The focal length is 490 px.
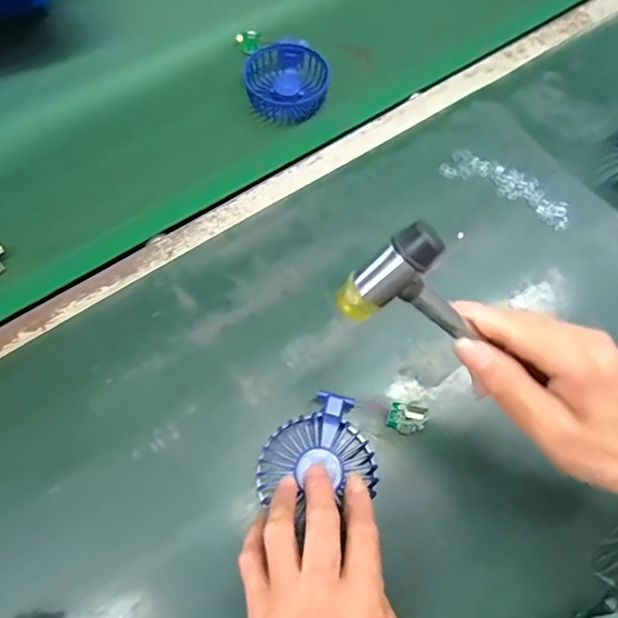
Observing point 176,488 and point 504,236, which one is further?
point 504,236

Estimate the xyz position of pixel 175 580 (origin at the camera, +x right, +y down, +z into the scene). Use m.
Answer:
(-0.092, 0.186, 0.333)

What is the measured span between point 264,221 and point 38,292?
28.99 inches

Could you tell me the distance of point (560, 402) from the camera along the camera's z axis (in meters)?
0.25

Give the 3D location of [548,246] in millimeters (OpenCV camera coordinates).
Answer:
(224, -58, 454)

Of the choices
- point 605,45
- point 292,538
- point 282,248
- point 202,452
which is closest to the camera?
point 292,538

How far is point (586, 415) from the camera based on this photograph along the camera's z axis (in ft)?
0.79

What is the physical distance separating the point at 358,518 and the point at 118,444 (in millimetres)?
192

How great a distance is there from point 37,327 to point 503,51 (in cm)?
56.4

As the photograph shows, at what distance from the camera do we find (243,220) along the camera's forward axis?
1.468 feet

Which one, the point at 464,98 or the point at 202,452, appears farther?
the point at 464,98

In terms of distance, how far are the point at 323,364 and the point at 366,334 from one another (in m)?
0.04

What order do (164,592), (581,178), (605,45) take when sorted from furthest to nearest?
1. (605,45)
2. (581,178)
3. (164,592)

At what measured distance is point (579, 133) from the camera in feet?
1.71

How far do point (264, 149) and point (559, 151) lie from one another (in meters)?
0.68

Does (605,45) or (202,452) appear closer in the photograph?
(202,452)

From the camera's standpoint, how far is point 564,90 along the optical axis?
1.772 ft

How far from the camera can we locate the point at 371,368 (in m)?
0.40

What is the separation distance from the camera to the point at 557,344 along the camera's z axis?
0.24 meters

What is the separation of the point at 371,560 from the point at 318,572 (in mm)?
31

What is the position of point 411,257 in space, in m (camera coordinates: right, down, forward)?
(0.049, -0.025, 0.233)

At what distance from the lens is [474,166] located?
1.579ft

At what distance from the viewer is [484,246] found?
450 mm
